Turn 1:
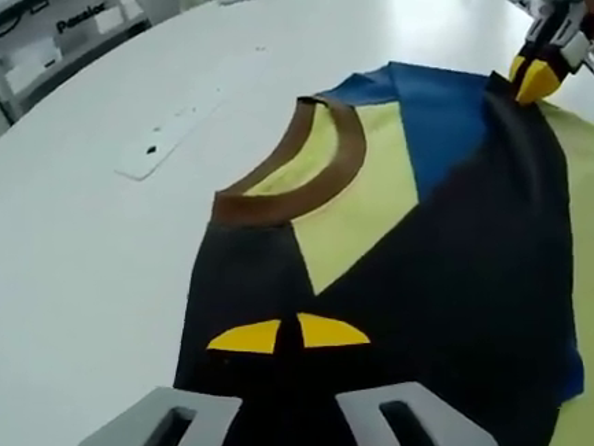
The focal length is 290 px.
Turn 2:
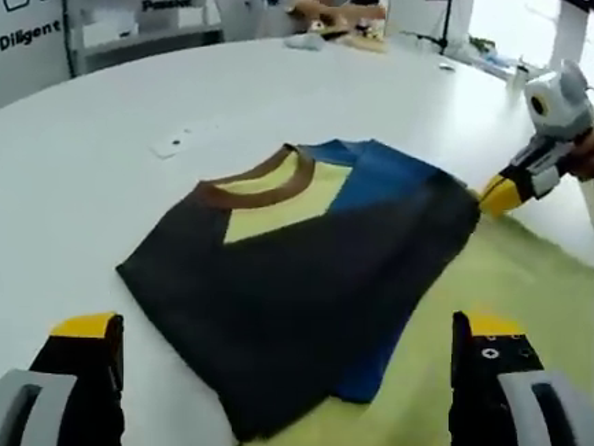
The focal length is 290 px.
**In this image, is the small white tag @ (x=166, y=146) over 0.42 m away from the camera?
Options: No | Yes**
No

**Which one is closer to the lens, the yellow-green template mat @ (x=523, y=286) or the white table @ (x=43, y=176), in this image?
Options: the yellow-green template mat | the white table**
the yellow-green template mat

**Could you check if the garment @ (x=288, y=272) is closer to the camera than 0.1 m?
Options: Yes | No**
No

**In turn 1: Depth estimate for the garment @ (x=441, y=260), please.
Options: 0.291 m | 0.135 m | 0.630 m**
0.135 m

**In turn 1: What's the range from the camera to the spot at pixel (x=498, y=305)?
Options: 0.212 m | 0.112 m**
0.112 m

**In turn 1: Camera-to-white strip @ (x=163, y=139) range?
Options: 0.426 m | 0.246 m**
0.246 m

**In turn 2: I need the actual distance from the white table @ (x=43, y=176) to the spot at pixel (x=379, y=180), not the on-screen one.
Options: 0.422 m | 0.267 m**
0.422 m

